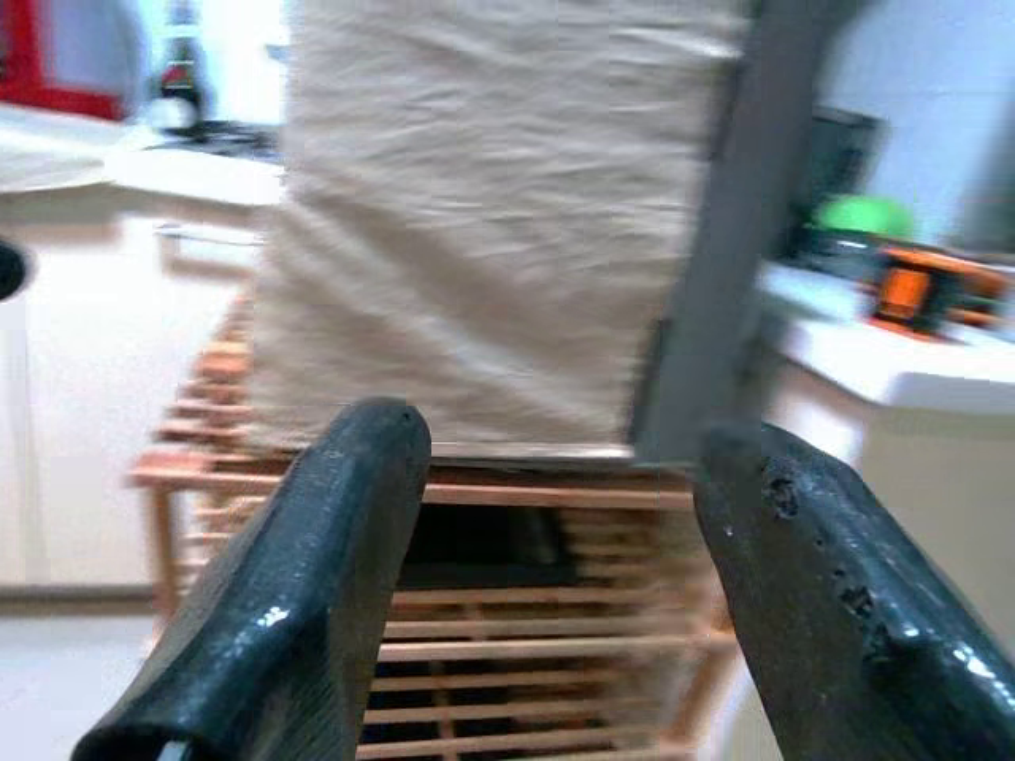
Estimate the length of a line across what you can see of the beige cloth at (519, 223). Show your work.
True size ~ 30.6 cm
Endpoints: (273, 223), (693, 223)
Size in the image = 693 - 273 = 420 px
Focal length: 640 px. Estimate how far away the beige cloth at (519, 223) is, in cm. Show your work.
Depth = focal length * true size / size in the image = 640 * 30.6 / 420 = 46.6 cm
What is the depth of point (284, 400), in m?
0.485
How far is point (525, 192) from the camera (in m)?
0.456
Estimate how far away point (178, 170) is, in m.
0.865
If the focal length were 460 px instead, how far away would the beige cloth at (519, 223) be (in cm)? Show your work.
Depth = focal length * true size / size in the image = 460 * 30.6 / 420 = 33.5 cm
